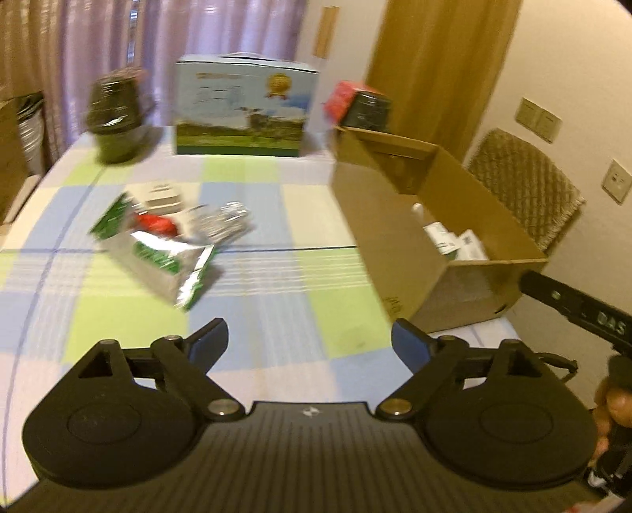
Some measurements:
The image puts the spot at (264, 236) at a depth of 0.425m.
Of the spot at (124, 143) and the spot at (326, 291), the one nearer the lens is the spot at (326, 291).
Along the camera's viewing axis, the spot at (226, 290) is 0.340m out.
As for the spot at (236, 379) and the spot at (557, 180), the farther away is the spot at (557, 180).
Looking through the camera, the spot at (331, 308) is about 0.355m away.
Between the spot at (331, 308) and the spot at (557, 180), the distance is 0.749m.
